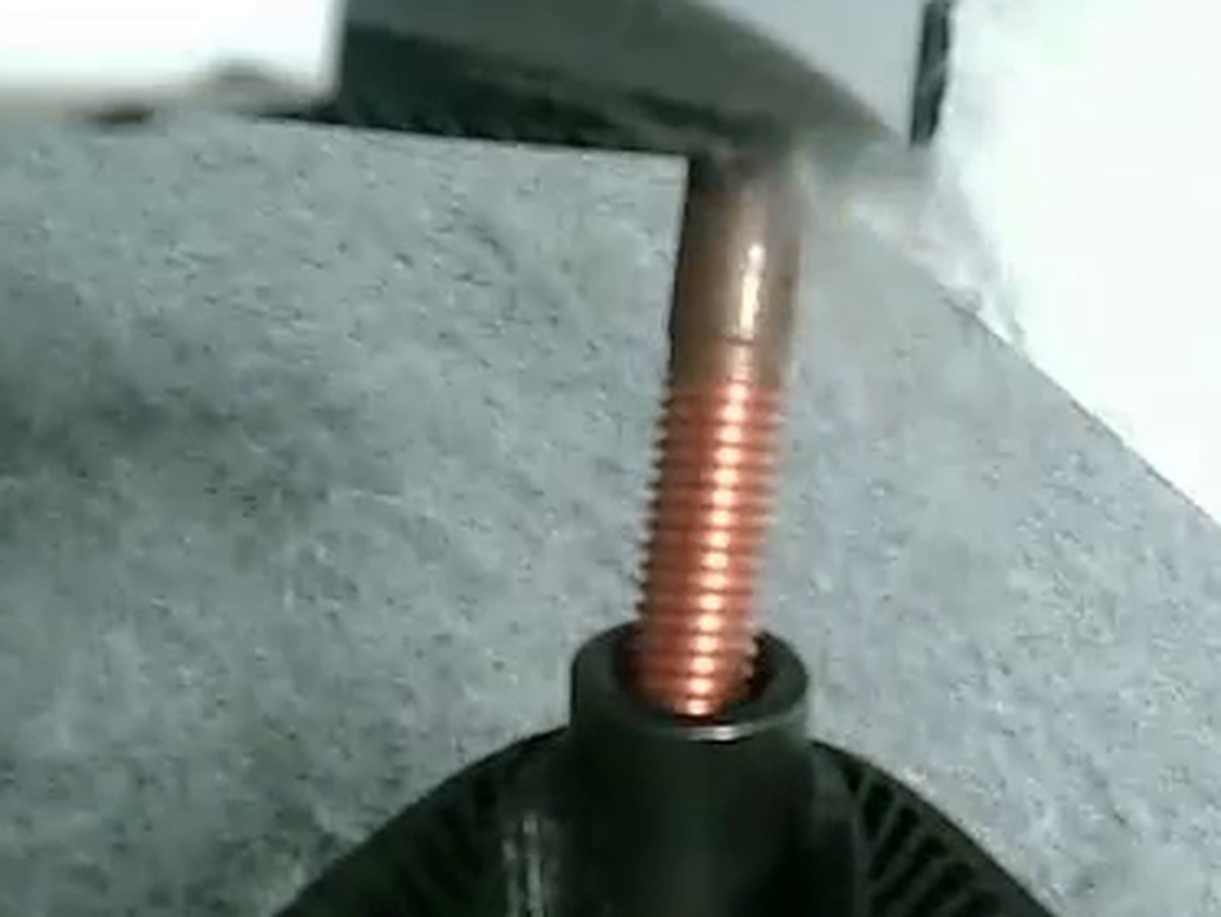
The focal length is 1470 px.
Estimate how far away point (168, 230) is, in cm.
29.6
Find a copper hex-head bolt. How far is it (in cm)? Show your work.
Pixel: (738, 260)
Endpoints: (685, 715), (749, 162)
Apparent span = sqrt((749 - 685)**2 + (715 - 162)**2) = 557 px
True span ~ 4.0 cm
Depth = focal length * true span / apparent span = 1470 * 4.0 / 557 = 10.6 cm
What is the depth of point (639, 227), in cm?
41.2
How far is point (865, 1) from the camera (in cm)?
7.7
